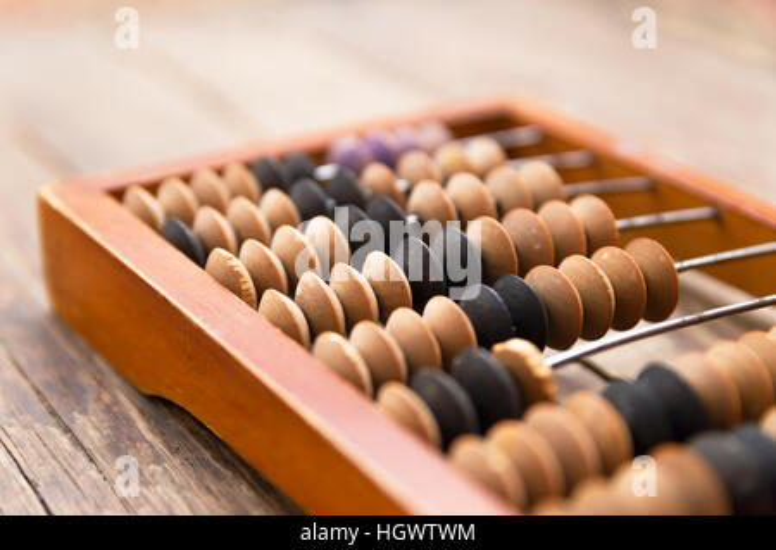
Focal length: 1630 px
[request] The spot at pixel (338, 433) vs the spot at pixel (88, 423), which is nearer the lens? Tell me briefly.
[reply] The spot at pixel (338, 433) is nearer.
[request] distance from the brown bead located at (566, 442) to the black bead located at (735, 471)? No need to be exact. Tell me briefly.
[reply] About 39 mm apart.
[request] Along the viewing direction, how far away is the black bead located at (735, 471)? No need to be exact. Tell me briefly.
[reply] 364 mm or so.
